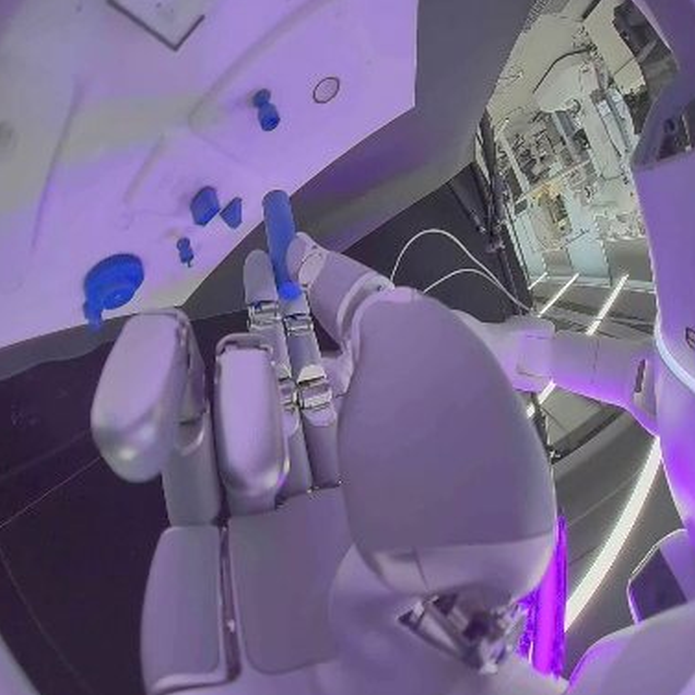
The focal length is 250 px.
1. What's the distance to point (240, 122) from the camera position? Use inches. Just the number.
5.3
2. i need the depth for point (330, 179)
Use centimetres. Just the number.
28.5
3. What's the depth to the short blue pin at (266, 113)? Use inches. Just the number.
4.8
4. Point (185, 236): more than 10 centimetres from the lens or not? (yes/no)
Yes.
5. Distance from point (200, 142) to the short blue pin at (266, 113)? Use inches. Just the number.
2.0
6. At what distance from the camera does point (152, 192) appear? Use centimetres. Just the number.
13.7
